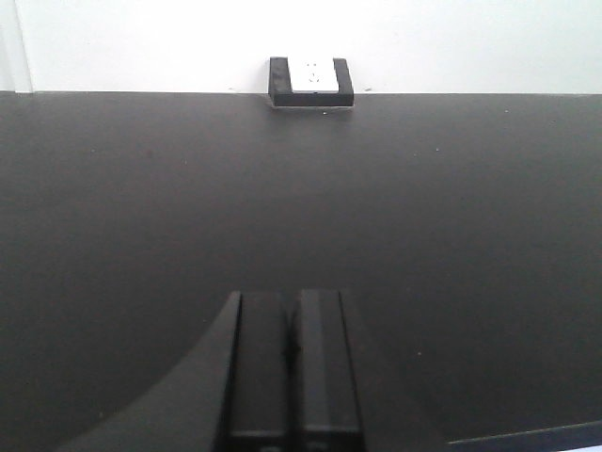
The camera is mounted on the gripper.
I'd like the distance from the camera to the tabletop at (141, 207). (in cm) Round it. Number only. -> 48
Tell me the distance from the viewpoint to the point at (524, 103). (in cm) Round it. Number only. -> 92
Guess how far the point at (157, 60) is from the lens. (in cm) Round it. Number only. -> 83
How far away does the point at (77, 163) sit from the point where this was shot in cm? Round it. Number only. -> 57
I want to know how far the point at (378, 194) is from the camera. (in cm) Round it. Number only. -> 54
